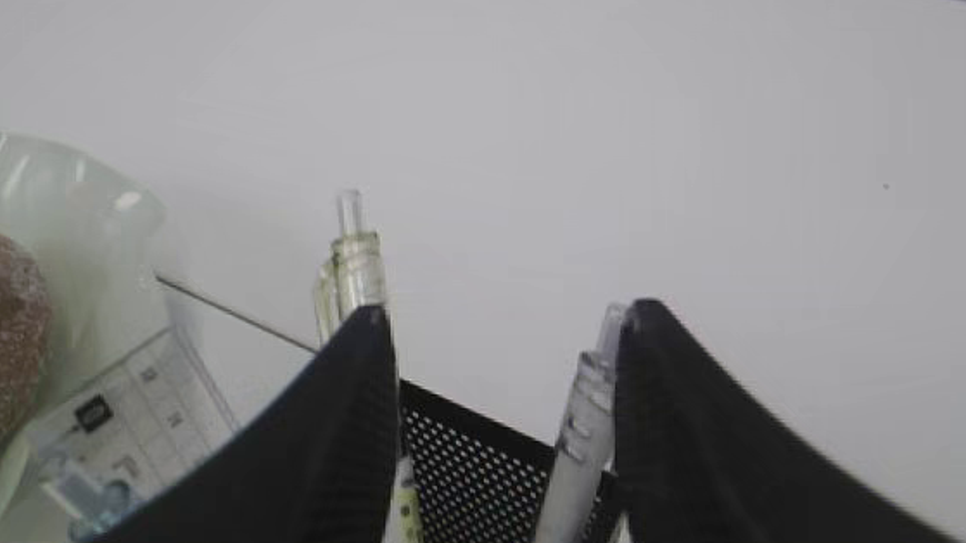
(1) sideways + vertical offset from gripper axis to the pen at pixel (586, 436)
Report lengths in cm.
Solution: The gripper should go 1.6 centimetres to the right and 4.1 centimetres down.
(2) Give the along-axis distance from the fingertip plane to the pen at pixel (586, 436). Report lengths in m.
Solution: Around 0.022 metres forward.
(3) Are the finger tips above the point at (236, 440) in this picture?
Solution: Yes.
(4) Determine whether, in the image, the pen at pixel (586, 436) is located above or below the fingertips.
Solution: In the image, the pen at pixel (586, 436) is below the fingertips.
